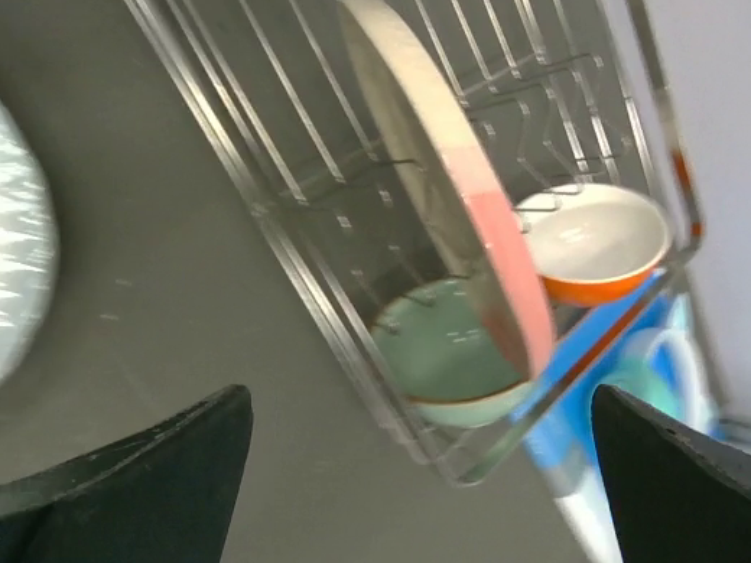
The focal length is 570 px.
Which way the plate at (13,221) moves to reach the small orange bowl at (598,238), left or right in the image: right.
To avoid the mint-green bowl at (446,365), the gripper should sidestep left.
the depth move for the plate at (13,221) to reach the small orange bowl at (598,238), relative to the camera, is farther
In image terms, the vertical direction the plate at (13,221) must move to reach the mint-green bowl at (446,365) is down.
